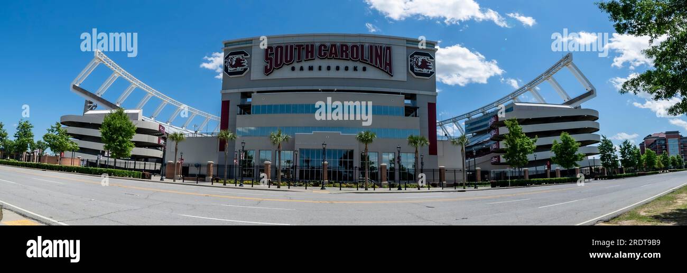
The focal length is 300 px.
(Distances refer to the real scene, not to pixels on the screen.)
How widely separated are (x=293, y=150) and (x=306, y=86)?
13.7 metres

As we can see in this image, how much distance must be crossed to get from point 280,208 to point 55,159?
80.3m

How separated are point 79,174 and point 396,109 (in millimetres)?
48710

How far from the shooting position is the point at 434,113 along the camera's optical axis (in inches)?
2264

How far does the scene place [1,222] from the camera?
811 centimetres

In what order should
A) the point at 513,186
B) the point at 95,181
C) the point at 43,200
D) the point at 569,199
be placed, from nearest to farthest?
the point at 43,200, the point at 569,199, the point at 95,181, the point at 513,186

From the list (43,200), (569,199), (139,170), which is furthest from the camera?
(139,170)

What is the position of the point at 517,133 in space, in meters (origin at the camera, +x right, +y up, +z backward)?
(28.60, 0.52, -49.31)

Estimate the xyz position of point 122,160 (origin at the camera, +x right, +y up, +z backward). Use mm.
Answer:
(-55900, -6144, -75875)

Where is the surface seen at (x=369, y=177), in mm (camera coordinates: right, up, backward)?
(4194, -6745, -49125)

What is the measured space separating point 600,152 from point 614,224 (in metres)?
74.7

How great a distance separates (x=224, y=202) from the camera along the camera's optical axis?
15.6 m

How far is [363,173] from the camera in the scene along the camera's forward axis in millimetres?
49562

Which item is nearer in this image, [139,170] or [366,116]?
[366,116]

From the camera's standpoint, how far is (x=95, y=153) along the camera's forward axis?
77125 mm

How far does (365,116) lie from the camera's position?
52469 millimetres

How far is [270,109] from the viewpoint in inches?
2136

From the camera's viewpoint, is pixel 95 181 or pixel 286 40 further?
pixel 286 40

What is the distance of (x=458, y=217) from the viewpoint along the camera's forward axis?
11.8 metres

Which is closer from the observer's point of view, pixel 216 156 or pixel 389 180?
pixel 389 180

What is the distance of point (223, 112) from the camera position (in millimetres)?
59281

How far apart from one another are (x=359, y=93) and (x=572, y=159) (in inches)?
1549
